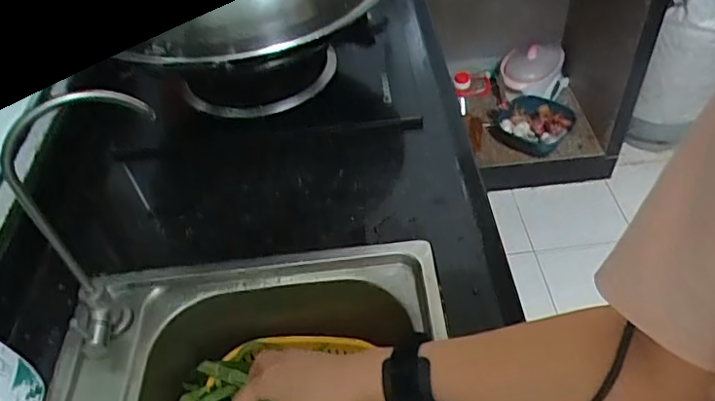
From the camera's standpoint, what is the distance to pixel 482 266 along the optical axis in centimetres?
68.0

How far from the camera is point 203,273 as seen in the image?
0.64 m

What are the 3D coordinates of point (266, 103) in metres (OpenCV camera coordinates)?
(-0.128, -0.137, 0.791)

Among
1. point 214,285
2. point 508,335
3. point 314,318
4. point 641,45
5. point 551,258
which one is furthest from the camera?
point 551,258

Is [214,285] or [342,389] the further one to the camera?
[214,285]

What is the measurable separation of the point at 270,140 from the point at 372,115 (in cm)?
31.0

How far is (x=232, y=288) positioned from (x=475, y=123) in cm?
109.2

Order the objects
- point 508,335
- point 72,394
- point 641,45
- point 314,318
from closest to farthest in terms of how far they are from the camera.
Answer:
point 508,335 → point 72,394 → point 314,318 → point 641,45

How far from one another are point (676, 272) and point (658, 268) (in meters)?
0.01

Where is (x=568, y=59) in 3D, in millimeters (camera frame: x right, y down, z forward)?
(648, -433, 1695)

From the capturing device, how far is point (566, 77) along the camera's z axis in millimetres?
1707

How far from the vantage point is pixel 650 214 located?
29.1 centimetres

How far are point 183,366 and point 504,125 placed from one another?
114.1 cm

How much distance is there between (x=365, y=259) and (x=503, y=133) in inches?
41.44

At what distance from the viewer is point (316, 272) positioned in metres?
0.64

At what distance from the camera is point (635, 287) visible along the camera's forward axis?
0.31m

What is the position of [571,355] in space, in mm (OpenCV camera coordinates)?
(140, 102, 364)

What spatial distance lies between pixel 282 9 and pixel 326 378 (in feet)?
1.45

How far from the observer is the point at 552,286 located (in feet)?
5.00

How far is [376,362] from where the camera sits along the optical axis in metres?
0.43

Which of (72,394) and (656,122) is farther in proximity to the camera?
(656,122)

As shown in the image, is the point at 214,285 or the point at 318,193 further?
the point at 318,193

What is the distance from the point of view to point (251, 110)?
80.3cm
